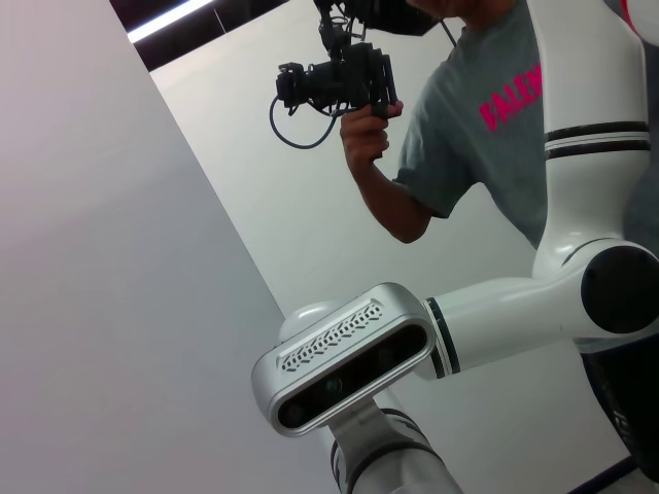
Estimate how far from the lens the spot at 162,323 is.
~775 millimetres

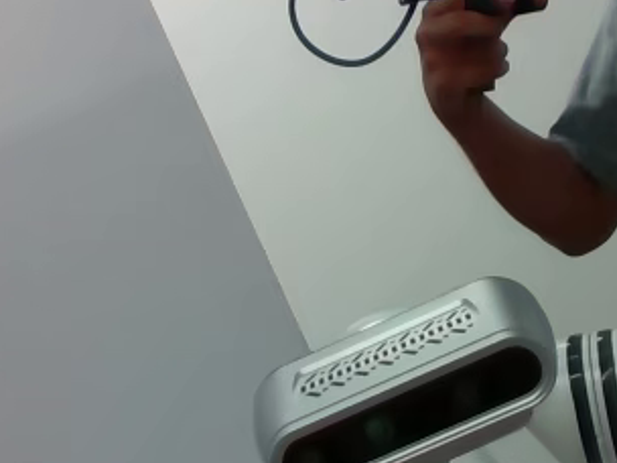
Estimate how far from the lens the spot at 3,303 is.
~824 millimetres

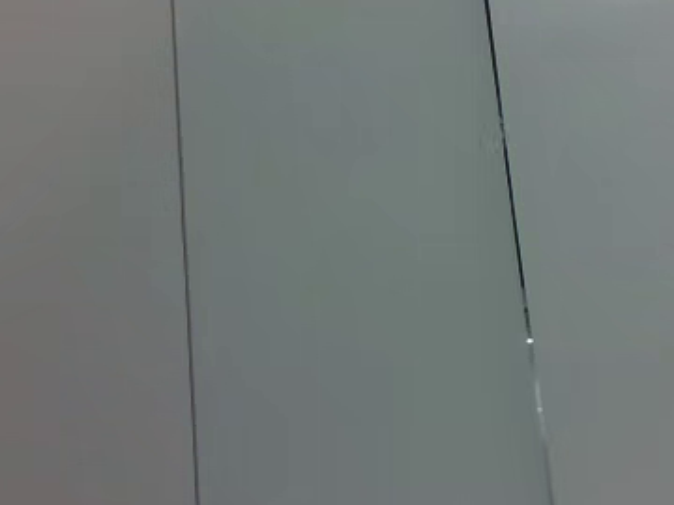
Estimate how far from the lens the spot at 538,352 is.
~983 millimetres

